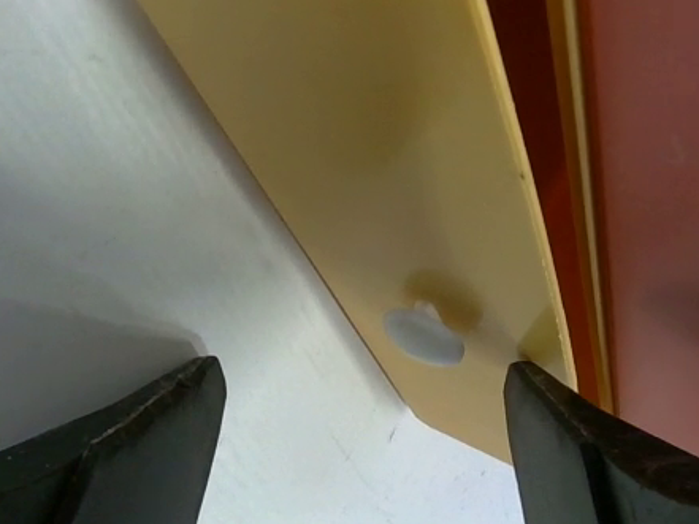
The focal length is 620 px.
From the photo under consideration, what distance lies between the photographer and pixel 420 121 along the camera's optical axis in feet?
0.31

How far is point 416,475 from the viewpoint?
25.6 centimetres

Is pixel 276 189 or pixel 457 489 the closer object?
pixel 276 189

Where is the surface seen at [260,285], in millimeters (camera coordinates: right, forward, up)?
(-22, 160, -6)

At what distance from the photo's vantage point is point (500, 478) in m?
0.34

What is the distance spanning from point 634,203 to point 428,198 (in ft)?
0.12

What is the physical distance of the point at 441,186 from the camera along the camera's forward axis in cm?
10.5

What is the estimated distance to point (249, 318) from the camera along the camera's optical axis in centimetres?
16.0

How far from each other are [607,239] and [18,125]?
10.7cm

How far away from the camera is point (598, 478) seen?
82 millimetres

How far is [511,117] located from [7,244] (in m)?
0.09

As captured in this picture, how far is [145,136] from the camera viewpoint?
0.415 feet

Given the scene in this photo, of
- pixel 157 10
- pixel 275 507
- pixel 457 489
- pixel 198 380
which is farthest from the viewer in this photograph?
pixel 457 489

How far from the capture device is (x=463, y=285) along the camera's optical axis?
127mm

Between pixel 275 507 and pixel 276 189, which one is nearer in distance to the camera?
pixel 276 189

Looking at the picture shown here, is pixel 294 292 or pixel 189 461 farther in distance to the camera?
pixel 294 292

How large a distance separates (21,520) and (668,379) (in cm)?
13.2

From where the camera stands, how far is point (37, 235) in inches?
4.51

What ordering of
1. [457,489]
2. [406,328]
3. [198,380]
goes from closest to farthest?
[198,380] < [406,328] < [457,489]

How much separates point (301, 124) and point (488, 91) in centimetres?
4.1

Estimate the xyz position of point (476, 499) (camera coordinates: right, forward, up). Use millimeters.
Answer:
(67, 319, -126)

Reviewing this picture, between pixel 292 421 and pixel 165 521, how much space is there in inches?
2.81

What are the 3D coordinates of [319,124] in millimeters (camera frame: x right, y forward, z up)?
(-5, 111, 24)
